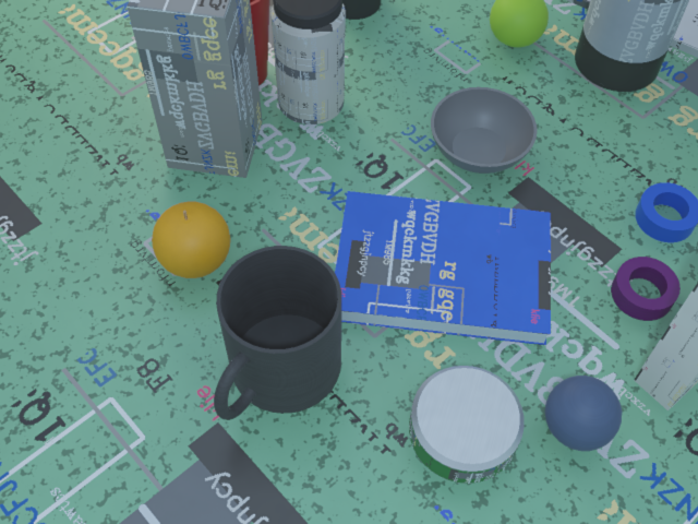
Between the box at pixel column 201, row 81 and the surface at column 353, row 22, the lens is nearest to the box at pixel column 201, row 81.
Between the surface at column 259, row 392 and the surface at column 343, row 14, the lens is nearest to the surface at column 259, row 392.
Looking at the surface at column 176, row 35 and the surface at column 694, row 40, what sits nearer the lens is the surface at column 176, row 35.
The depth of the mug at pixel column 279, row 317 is seventy-three centimetres.
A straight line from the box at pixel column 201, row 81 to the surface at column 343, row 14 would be fifteen centimetres long.
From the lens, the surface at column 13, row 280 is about seventy-five centimetres away.
